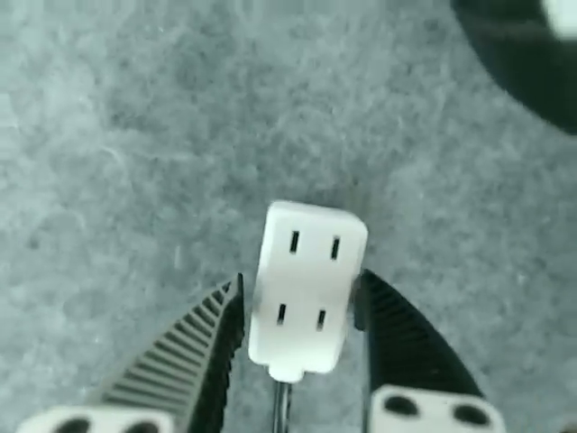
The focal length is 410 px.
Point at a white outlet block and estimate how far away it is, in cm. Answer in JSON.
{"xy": [306, 270], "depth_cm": 11.2}
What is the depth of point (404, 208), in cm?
13.8
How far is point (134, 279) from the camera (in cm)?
13.8
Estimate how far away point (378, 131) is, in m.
0.133
